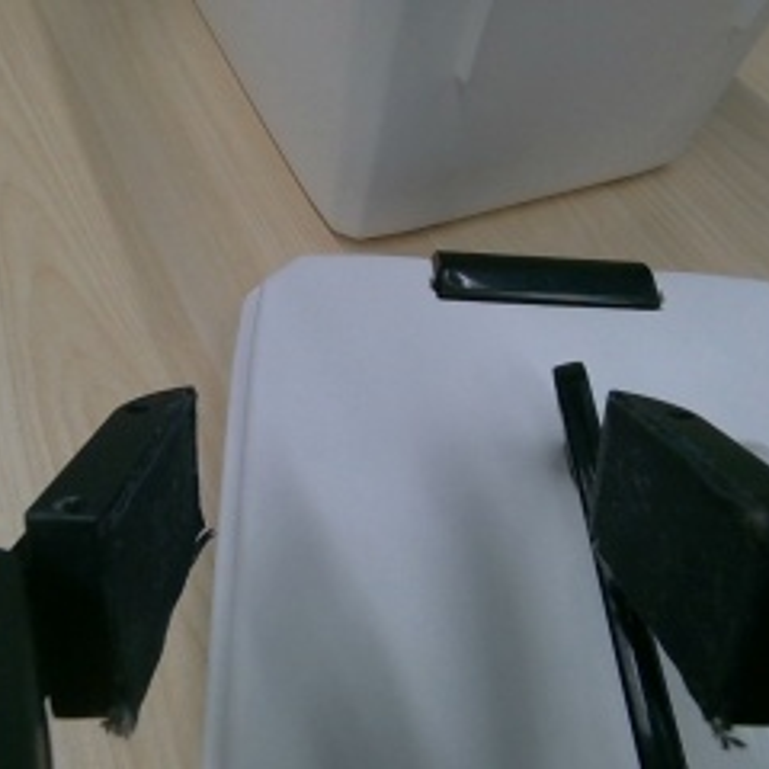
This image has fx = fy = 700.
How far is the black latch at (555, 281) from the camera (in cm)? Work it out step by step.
Physical span ≈ 6.6 cm
Edges: (432, 274), (653, 287)
Span in the image = sqrt((653 - 432)^2 + (287 - 274)^2) = 221 px
Distance = focal length * physical span / span in the image = 700 * 6.6 / 221 = 20.9 cm
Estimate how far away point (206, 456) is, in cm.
20.1
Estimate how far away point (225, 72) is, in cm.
29.3
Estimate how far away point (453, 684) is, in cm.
14.7
